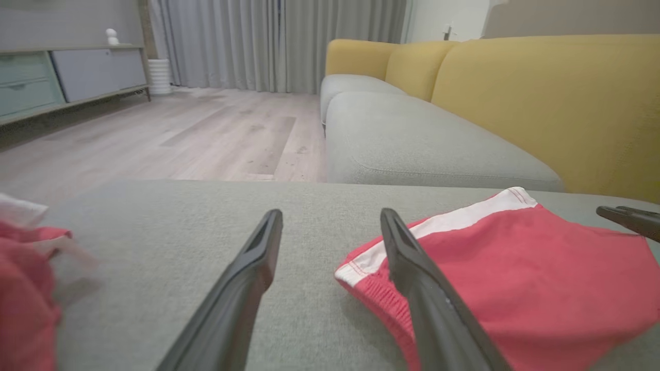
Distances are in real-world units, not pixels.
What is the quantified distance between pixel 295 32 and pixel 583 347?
3.716 metres

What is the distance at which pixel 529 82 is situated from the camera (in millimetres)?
783

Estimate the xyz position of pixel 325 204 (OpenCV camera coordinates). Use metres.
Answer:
(-0.006, 0.010, 0.325)

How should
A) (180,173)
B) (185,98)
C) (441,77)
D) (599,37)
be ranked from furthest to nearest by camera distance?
(185,98)
(441,77)
(180,173)
(599,37)

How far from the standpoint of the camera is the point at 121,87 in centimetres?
201.5

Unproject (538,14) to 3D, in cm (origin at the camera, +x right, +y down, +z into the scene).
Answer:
(97.7, -85.9, 112.2)

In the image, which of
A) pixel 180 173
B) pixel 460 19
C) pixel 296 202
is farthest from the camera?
pixel 460 19

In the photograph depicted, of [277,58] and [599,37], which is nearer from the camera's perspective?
[599,37]

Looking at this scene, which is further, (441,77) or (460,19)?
(460,19)

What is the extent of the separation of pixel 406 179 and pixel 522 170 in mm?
290

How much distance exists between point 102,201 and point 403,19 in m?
3.755

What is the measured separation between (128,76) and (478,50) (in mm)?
2614

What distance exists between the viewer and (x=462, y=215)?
11.06 inches

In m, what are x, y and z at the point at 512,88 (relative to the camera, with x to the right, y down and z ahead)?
(0.638, -0.381, 0.862)

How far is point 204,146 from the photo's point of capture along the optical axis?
4.921 ft

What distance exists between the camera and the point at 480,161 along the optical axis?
59.7 cm

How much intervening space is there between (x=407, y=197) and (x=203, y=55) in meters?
3.777

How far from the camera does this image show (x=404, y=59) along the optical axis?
1.993 m

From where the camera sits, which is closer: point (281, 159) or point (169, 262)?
point (169, 262)

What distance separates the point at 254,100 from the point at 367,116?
2295 millimetres

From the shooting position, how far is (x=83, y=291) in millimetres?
191

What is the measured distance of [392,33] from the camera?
10.343ft

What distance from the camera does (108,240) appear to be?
0.246 meters
